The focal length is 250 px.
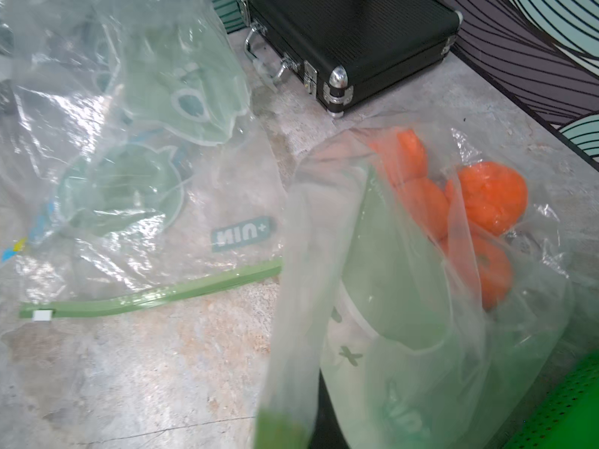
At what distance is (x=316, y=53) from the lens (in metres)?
0.311

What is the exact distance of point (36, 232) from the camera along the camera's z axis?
27.2 centimetres

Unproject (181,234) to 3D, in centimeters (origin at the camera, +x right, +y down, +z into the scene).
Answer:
(-12.8, 1.0, 27.3)

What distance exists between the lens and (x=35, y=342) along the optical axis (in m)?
0.234

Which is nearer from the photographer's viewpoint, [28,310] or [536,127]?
[28,310]

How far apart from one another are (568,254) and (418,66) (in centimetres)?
28.2

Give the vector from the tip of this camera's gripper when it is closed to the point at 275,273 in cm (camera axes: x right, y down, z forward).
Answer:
(-2.4, -0.3, 16.3)

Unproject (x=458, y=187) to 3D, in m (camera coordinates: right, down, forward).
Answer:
(0.154, -0.033, 0.247)

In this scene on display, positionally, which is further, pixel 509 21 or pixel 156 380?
pixel 509 21

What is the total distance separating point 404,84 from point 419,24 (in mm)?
67

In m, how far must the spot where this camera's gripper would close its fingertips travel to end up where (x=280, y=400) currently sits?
0.026

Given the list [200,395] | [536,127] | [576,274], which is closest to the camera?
[200,395]

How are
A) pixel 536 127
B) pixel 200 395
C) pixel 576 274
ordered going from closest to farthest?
1. pixel 200 395
2. pixel 576 274
3. pixel 536 127

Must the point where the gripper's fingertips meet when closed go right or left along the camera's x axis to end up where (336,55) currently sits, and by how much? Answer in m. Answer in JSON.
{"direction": "right", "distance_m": 0.045}

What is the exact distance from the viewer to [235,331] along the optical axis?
239mm

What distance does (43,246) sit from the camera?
0.267 metres

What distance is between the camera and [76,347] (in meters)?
0.233

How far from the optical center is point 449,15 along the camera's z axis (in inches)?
13.38

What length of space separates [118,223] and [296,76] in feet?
0.982

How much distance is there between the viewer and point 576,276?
255mm

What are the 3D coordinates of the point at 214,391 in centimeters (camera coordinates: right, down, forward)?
(-7.4, 13.6, 22.1)

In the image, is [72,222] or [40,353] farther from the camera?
[72,222]

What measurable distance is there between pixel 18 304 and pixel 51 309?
3.6cm

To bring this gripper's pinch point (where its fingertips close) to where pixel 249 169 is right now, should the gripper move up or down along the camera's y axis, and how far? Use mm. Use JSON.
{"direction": "up", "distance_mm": 113}

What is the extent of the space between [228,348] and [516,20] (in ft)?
1.769

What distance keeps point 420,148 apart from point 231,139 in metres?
0.221

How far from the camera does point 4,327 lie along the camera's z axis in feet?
0.783
